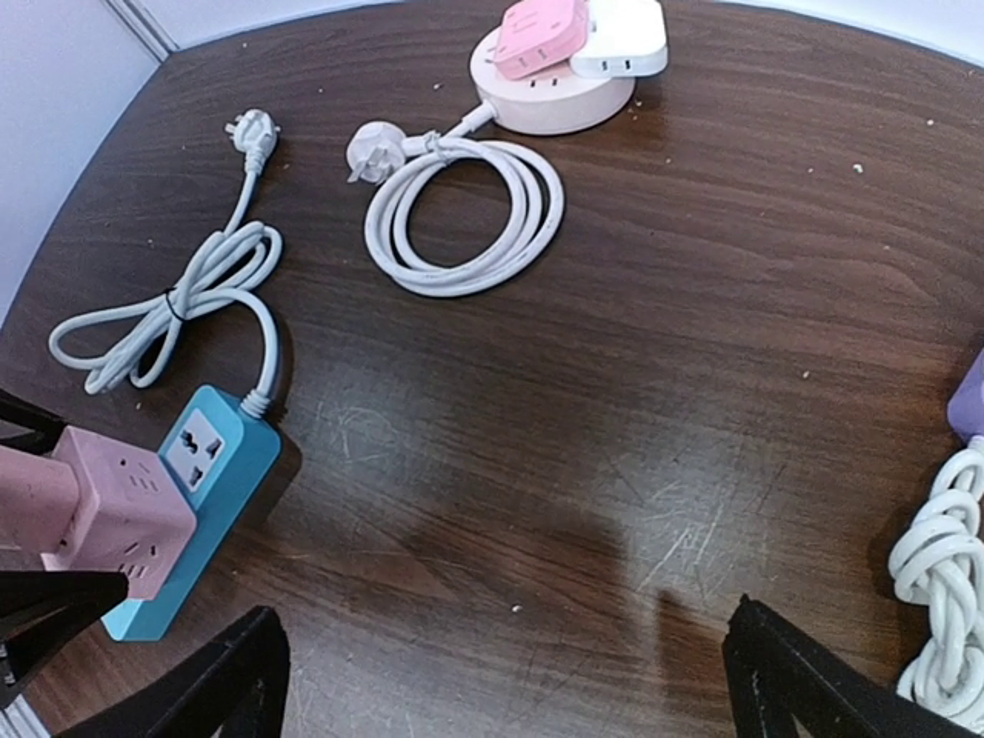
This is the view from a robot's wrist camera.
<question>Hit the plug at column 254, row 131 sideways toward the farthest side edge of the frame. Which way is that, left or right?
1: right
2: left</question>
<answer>1</answer>
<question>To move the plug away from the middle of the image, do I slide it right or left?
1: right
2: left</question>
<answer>2</answer>
